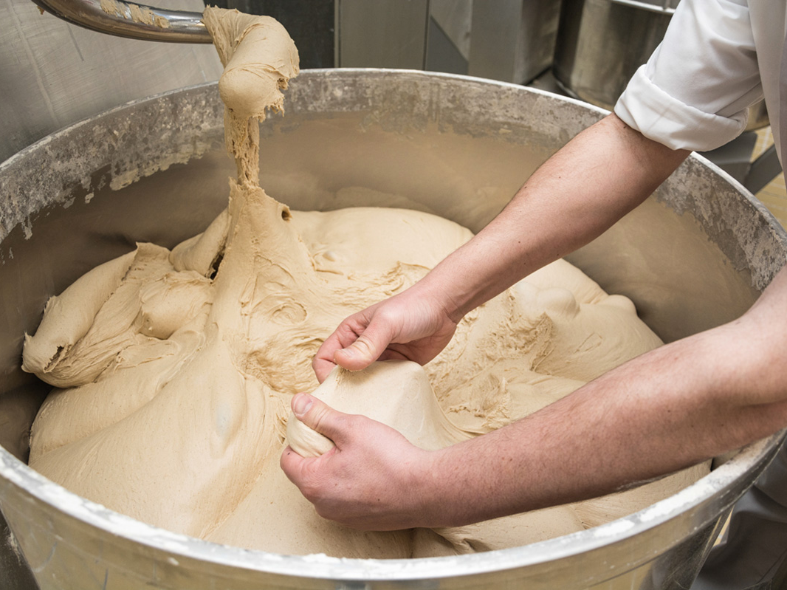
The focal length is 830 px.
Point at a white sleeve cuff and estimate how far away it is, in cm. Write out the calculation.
Position in the image: (675, 117)
Edges: (620, 97), (733, 138)
Size in the image = √((733 - 620)² + (138 - 97)²) = 120 px
Actual size ≈ 13.6 cm
Distance = focal length · actual size / size in the image = 830 · 13.6 / 120 = 94.1 cm
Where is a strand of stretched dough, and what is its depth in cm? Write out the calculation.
Position in the image: (249, 79)
Edges: (249, 15), (251, 183)
Size in the image = √((251 - 249)² + (183 - 15)²) = 168 px
Actual size ≈ 20.0 cm
Distance = focal length · actual size / size in the image = 830 · 20.0 / 168 = 98.8 cm
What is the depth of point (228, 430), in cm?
96.8
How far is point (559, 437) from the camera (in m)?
0.736
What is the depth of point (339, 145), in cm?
133.5
